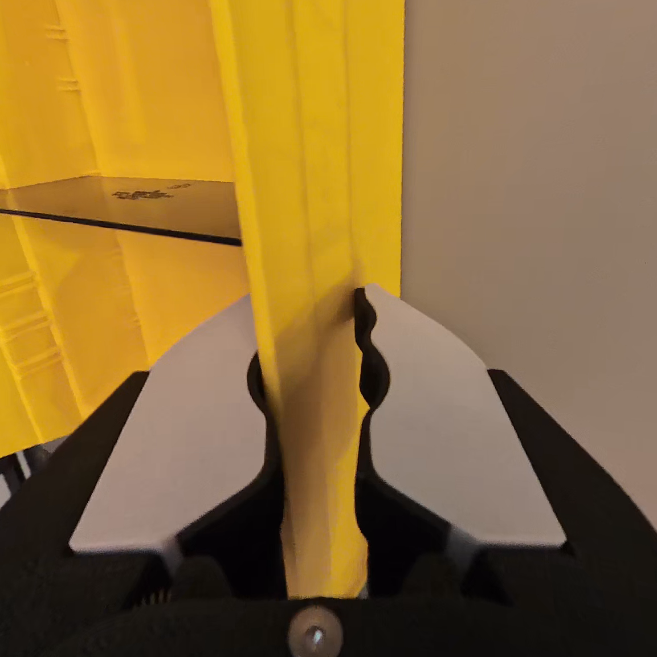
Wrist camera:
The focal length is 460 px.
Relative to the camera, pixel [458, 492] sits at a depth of seven centimetres.
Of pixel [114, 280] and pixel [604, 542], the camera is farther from pixel [114, 280].
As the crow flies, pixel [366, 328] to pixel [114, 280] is nineteen centimetres.
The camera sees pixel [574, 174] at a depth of fourteen centimetres.
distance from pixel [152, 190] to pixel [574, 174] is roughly fifteen centimetres
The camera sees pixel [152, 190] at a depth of nineteen centimetres.
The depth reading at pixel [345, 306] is thirteen centimetres.
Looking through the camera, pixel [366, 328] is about eleven centimetres away.
